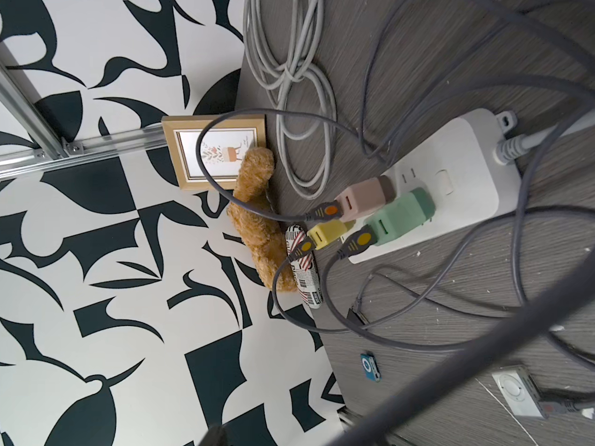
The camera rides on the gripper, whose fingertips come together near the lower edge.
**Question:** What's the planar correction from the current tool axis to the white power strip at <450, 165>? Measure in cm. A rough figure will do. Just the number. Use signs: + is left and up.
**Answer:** (-11, 4)

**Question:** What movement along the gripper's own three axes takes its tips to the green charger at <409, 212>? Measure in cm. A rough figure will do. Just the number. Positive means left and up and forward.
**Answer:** (-9, 1, 18)

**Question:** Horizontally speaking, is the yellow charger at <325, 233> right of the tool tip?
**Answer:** Yep

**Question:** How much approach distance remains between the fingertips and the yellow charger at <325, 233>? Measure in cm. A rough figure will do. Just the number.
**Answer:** 28

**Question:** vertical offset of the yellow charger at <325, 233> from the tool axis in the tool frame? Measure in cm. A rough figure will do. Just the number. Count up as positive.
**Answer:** -5

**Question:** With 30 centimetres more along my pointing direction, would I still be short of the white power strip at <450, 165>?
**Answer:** Nope

